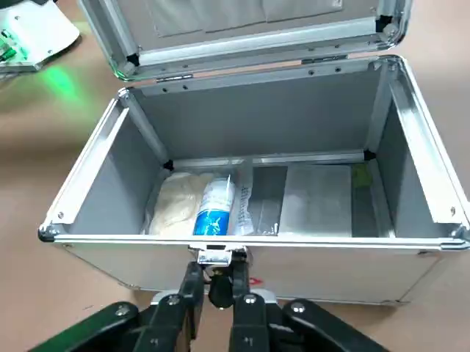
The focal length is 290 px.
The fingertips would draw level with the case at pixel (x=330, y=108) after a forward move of 11.8 cm.
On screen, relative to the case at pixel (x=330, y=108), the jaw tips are lower.
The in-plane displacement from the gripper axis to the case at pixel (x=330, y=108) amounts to 9.5 cm right and 10.5 cm up.
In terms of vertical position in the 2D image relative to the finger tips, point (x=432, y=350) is further down.
